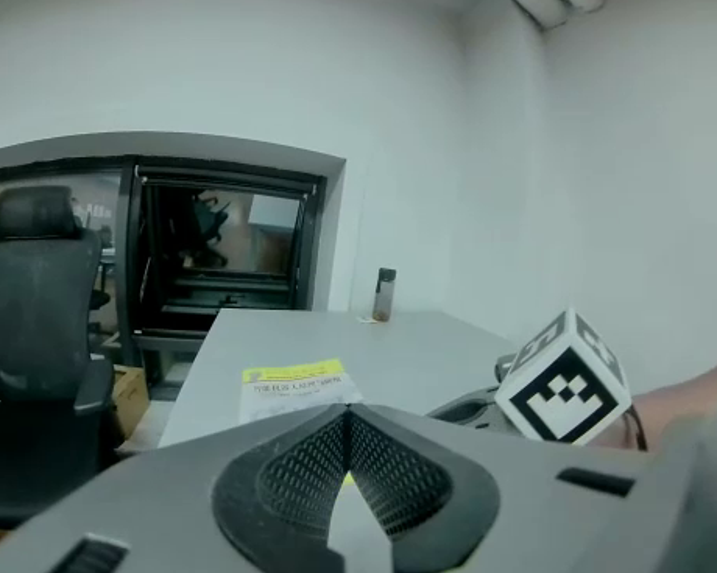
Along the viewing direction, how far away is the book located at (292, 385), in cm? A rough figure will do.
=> 38
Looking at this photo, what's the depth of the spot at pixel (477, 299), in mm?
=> 986
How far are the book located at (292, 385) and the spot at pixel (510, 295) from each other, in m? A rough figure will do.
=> 0.87
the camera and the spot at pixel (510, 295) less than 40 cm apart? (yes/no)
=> no
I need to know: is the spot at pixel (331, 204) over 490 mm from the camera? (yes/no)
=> yes
